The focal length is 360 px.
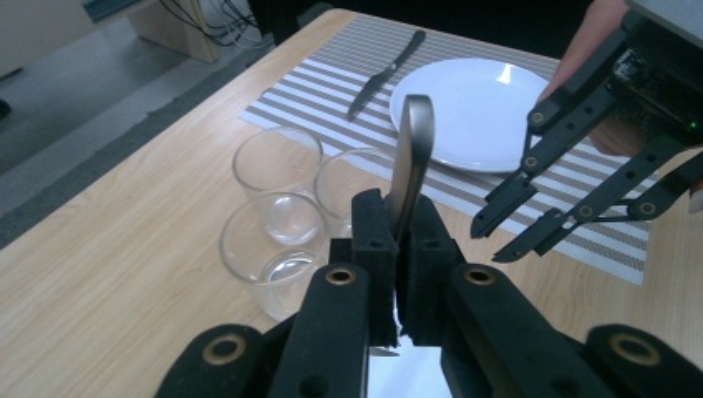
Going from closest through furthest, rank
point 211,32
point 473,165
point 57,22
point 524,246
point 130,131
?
point 524,246 → point 473,165 → point 57,22 → point 130,131 → point 211,32

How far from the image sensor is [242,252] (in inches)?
10.52

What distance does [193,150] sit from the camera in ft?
1.384

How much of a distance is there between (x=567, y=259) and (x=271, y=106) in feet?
1.219

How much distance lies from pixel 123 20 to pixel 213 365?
2.464 metres

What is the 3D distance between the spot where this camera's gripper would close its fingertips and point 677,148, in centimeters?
13.4

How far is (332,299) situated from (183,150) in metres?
0.415

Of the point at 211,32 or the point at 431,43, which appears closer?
the point at 431,43

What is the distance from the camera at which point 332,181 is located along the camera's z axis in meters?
0.299

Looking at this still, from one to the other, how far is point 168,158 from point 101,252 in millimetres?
127

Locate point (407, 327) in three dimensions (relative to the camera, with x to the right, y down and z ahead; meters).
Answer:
(0.013, 0.030, 0.084)

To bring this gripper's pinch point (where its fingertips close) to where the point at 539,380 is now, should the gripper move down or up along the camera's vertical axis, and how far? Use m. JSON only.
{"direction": "down", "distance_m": 0.016}

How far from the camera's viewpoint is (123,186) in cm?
39.2

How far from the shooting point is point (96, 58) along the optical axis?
172.7 centimetres

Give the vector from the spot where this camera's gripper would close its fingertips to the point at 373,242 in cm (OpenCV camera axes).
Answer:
(-0.5, 0.2, -3.3)

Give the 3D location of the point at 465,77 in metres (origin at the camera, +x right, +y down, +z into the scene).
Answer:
(0.145, -0.157, 0.463)

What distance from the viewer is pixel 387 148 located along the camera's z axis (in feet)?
1.327

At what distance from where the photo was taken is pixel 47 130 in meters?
1.411

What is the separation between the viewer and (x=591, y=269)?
0.987 ft

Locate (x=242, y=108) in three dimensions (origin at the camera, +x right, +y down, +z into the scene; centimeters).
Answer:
(-14.2, -11.7, 46.5)

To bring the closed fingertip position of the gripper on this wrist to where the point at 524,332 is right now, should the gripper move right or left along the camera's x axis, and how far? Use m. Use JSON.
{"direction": "right", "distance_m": 0.017}

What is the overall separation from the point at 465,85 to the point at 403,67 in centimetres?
9.3

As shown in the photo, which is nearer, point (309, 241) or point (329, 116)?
point (309, 241)

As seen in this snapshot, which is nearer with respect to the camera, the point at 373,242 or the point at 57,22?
the point at 373,242

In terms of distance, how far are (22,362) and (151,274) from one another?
107mm

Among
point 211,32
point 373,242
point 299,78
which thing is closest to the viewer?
point 373,242

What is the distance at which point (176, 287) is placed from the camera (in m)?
0.314
